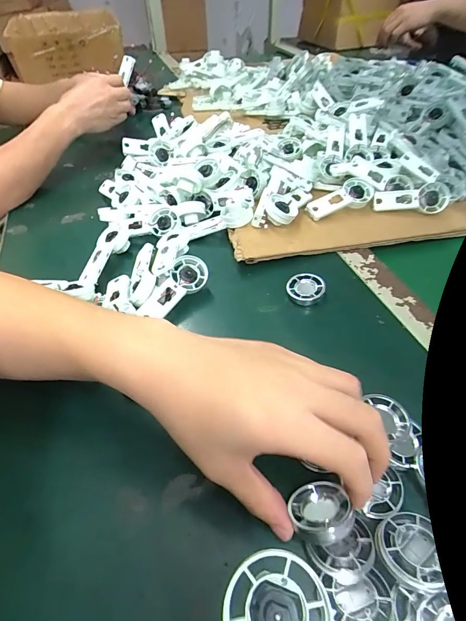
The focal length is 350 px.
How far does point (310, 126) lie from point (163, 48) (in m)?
1.151

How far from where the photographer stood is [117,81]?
2.081 ft

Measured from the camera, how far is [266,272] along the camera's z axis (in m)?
0.409

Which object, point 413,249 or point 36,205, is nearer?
point 413,249

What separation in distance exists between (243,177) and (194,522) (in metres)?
0.418

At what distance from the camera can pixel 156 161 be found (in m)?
0.549

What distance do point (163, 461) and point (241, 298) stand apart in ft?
0.598

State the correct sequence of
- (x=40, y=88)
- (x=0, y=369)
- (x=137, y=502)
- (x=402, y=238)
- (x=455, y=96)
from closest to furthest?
(x=137, y=502) → (x=0, y=369) → (x=402, y=238) → (x=455, y=96) → (x=40, y=88)

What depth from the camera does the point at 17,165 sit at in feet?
1.720

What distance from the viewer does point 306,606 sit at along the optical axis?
132 mm

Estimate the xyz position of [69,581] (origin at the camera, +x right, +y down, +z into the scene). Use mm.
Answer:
(-98, 163, 211)

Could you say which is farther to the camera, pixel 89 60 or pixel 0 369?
pixel 89 60

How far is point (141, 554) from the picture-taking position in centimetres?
21.9

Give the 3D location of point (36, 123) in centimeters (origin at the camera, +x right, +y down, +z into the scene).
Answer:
(-29.0, -27.7, 52.1)

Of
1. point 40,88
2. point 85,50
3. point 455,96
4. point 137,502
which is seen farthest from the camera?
point 85,50

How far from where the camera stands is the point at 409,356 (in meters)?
0.318

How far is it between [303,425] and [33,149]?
22.36 inches

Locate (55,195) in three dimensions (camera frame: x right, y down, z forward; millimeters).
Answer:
(-288, -186, 571)

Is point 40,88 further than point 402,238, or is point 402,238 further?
point 40,88

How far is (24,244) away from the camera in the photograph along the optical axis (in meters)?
0.485

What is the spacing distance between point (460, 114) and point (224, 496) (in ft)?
1.950

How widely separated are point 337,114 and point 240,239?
29.6 cm

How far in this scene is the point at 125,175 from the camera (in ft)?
1.785
